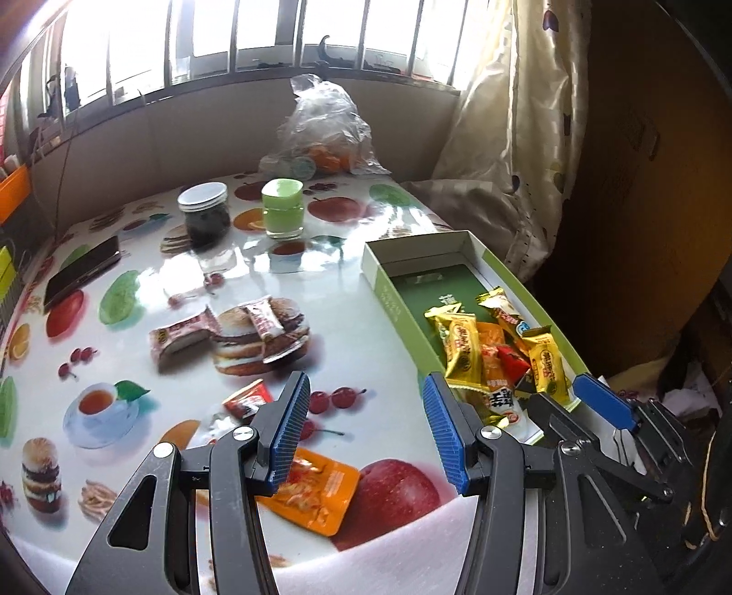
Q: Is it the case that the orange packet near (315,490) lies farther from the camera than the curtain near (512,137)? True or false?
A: False.
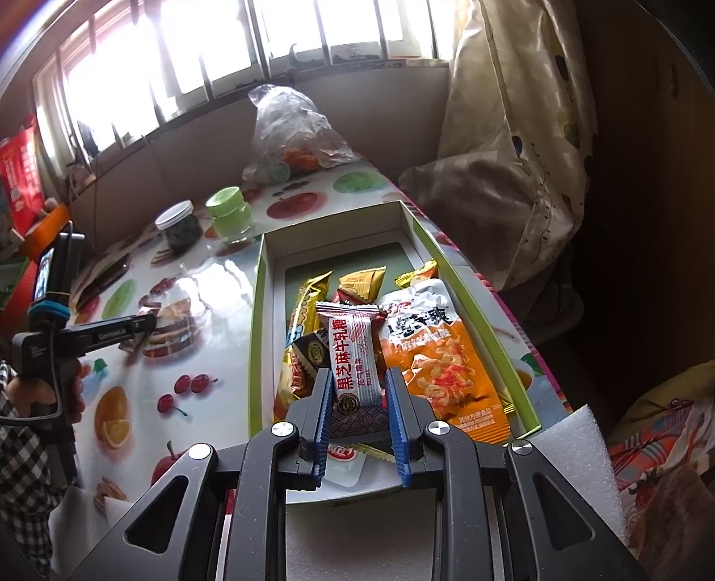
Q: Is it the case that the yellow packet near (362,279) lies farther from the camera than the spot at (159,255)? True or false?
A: False.
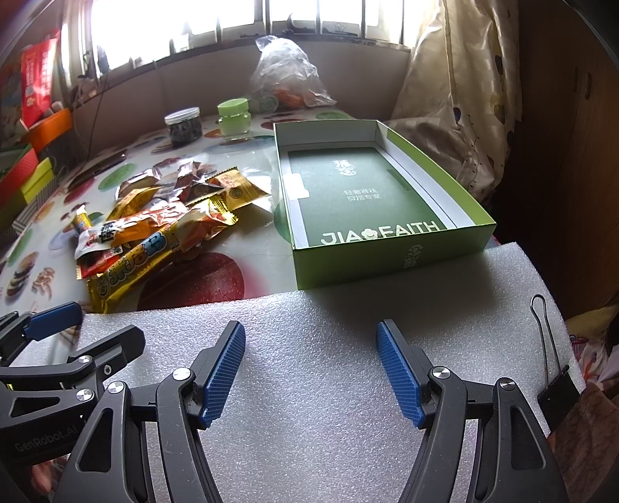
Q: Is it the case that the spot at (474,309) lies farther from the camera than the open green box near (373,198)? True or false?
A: False.
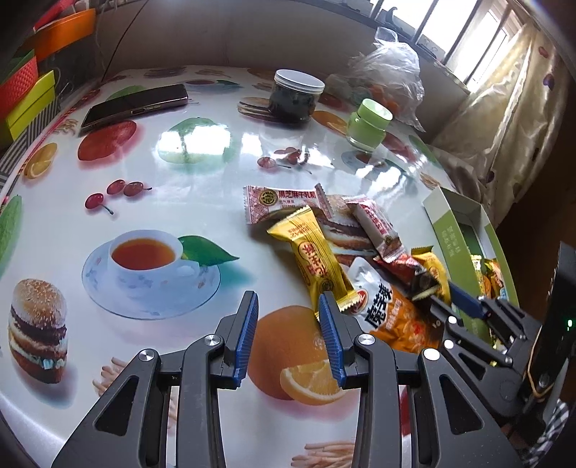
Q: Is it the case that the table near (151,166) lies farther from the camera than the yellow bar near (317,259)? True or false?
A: True.
